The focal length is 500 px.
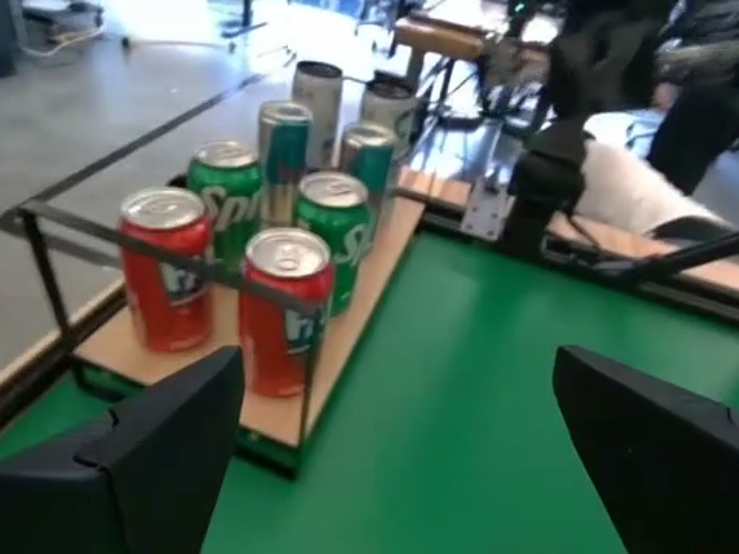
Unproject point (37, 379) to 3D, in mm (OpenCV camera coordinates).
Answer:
(-280, 86, 407)

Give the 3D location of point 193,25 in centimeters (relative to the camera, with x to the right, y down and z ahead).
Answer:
(-167.1, -238.1, 465.2)

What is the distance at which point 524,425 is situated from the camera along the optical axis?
0.480 meters

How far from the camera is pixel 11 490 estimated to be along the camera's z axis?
4.3 cm

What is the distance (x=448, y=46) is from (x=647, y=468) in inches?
81.90

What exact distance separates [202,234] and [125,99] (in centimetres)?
340.2

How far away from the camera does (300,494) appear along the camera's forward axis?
1.274 ft

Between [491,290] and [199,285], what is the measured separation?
39.6cm

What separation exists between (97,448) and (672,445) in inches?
3.14

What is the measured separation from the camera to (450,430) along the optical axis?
0.461m

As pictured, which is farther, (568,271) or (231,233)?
(568,271)

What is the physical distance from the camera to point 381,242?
0.603 meters

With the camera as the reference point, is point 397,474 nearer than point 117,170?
Yes

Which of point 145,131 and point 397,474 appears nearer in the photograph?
point 397,474

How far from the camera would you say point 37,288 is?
169.4 cm

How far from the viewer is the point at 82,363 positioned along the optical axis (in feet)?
1.308

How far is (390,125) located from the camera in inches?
20.68
